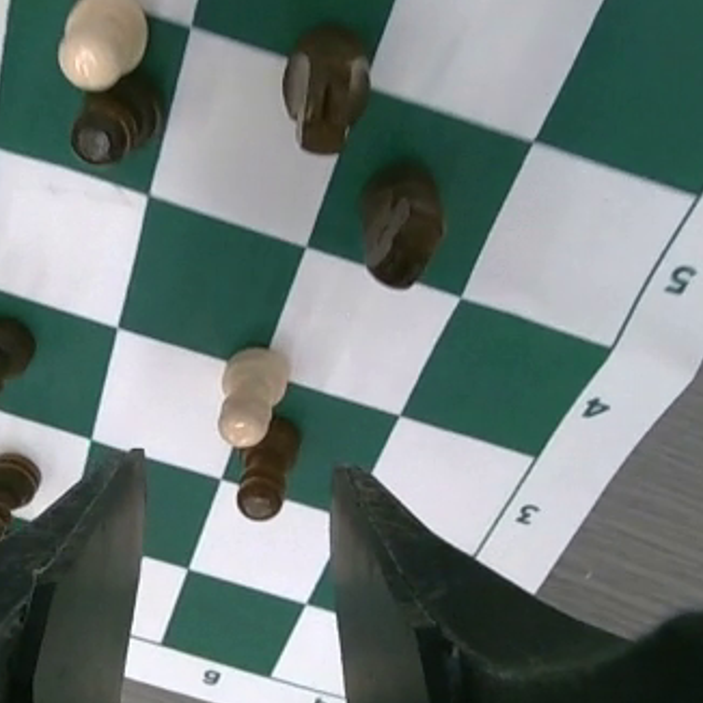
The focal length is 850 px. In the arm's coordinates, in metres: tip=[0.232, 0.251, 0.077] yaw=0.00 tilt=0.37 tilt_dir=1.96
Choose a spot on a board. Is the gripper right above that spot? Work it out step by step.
Board: pixel (484, 14)
Where the gripper would land: (276, 323)
Error right in the image ~ 0.038 m
Error up in the image ~ 0.070 m
Image right, in the arm's axes = (cos(yaw), sin(yaw)) = (cos(0.00), sin(0.00)) = (1.000, 0.000)
Image up, in the arm's axes = (-sin(yaw), cos(yaw)) = (0.000, 1.000)
Move = error right * image right + error up * image up = 0.038 * (1.000, 0.000) + 0.070 * (0.000, 1.000) = (0.038, 0.070) m
Target = tip + move = (0.232, 0.251) + (0.038, 0.070) = (0.270, 0.321) m
Length of the move = sqrt(0.038**2 + 0.070**2) = 0.080 m
Lined up (within 0.02 m)? 0.080 >= 0.02, so no
